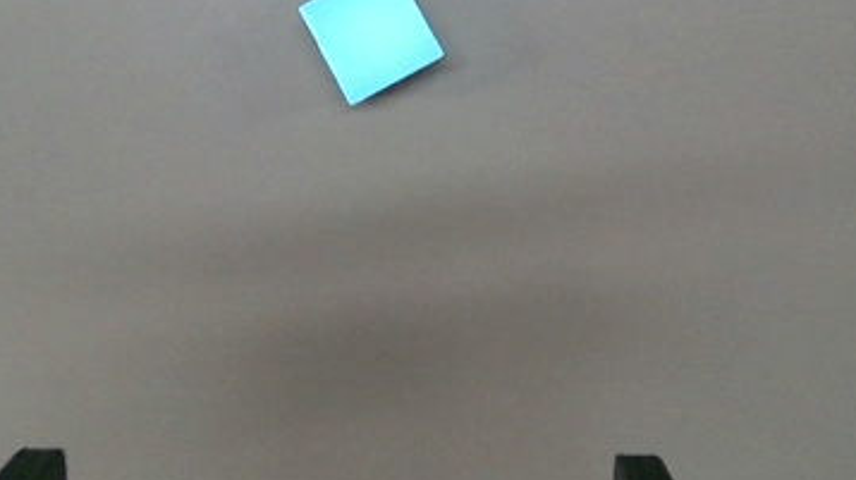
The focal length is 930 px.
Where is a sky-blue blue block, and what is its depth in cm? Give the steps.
Position in the image: (371, 29)
Edge pixels: (326, 57), (416, 8)
Span in pixels = √((416 − 326)² + (57 − 8)²) = 102 px
Real span ≈ 5.9 cm
Depth = focal length × real span ÷ span in pixels = 930 × 5.9 ÷ 102 = 53.8 cm
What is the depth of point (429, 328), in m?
0.591
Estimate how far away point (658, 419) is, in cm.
59.8
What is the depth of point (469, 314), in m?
0.590
